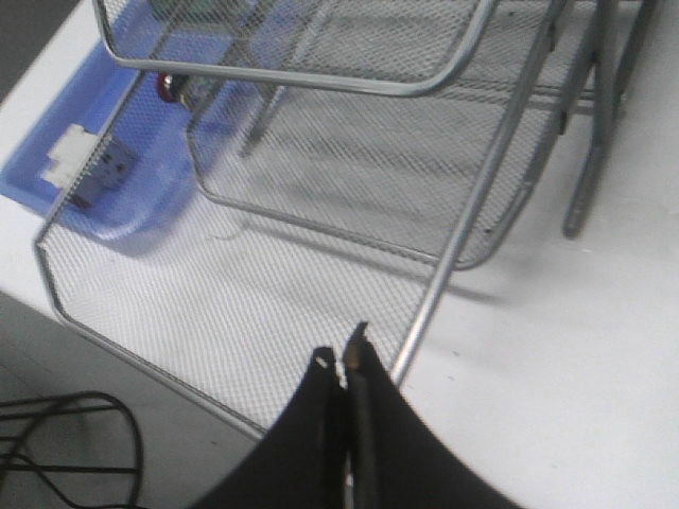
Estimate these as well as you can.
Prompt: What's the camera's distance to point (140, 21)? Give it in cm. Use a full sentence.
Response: Point (140, 21) sits 32.4 cm from the camera.

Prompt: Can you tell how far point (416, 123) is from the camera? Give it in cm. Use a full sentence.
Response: The z-distance from the camera to point (416, 123) is 39.5 cm.

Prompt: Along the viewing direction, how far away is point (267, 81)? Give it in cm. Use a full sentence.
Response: Point (267, 81) lies at roughly 24.9 cm from the camera.

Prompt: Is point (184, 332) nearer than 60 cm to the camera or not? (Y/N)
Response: Y

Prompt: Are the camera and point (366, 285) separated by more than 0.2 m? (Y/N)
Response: Y

